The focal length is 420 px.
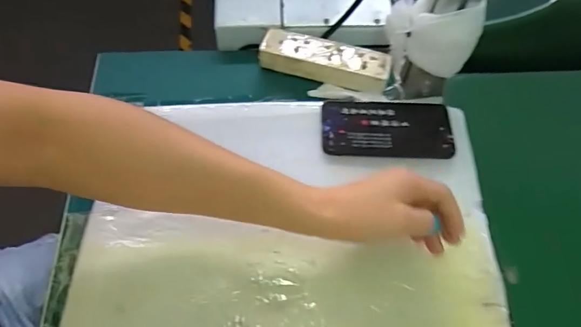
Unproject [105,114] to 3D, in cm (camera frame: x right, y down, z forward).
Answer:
(-14.3, -3.8, 32.4)

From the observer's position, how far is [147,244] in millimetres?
423

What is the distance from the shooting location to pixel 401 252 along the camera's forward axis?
426 millimetres

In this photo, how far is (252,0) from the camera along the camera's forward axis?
0.604 m

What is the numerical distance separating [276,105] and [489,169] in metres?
0.444

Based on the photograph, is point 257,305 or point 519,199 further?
point 519,199

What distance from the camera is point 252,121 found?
514mm

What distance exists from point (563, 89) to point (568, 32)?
9.8cm

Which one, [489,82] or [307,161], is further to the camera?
[489,82]

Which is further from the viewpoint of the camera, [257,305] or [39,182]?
[257,305]

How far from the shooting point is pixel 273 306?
39.5 centimetres

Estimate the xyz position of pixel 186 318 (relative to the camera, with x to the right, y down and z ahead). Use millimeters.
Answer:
(-96, 143, 387)

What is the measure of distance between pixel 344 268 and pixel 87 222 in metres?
0.266

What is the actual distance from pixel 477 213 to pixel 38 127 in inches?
16.72

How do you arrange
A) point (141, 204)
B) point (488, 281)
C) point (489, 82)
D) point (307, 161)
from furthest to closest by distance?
point (489, 82)
point (307, 161)
point (488, 281)
point (141, 204)

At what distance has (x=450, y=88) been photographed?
2.126 feet

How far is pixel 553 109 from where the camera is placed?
66.1cm

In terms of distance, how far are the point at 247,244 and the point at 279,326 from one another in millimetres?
86

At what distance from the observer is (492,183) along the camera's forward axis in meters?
0.757

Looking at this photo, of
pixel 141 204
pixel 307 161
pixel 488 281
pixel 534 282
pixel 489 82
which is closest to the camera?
pixel 141 204

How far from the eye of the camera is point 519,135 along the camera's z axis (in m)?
0.703

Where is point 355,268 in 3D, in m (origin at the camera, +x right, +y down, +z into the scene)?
(0.065, 0.104, 0.417)

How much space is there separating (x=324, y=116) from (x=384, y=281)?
202 millimetres
